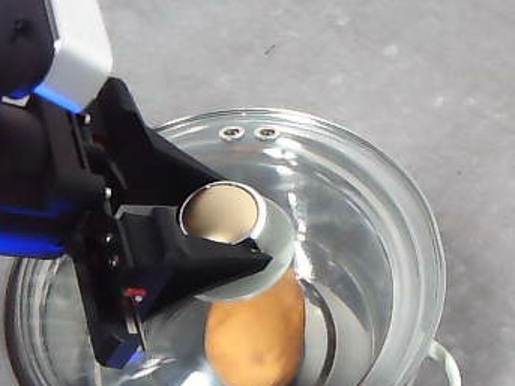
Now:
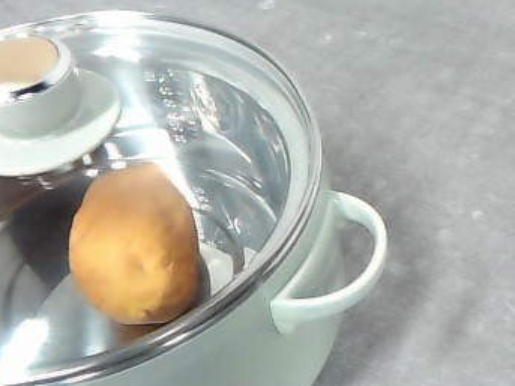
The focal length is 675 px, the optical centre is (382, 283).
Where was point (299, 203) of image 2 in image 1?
[398, 359]
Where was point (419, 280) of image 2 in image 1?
[476, 372]
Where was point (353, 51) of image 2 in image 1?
[460, 120]
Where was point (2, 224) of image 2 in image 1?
hidden
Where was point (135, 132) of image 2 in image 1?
hidden
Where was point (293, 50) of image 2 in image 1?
[406, 108]
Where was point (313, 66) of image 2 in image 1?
[421, 130]
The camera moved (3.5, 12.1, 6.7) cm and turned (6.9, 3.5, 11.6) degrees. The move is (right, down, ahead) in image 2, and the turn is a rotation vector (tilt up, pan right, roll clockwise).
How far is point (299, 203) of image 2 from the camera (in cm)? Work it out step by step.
Same point in image 1: (398, 359)
Lens distortion: small
Corrected for the turn = (398, 359) rotated by (-6.9, -3.5, -11.6) degrees = (380, 442)
Parallax in y = 442 − 203 = 239 px
Pixels from centre = 442 − 283 = 159 px
Depth = (focal length × move down − pixels from centre × move ahead) / parallax = (675 × 12.1 − 159 × 6.7) / 239 = (8167.5 − 1065.3) / 239 = 7102.2 / 239 = 29.7 cm
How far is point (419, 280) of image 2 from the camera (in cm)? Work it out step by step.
Same point in image 1: (476, 372)
Lens distortion: small
Corrected for the turn = (476, 372) rotated by (-6.9, -3.5, -11.6) degrees = (461, 438)
Parallax in y = 438 − 280 = 158 px
Pixels from centre = 438 − 283 = 155 px
Depth = (focal length × move down − pixels from centre × move ahead) / parallax = (675 × 12.1 − 155 × 6.7) / 158 = (8167.5 − 1038.5) / 158 = 7129 / 158 = 45.1 cm
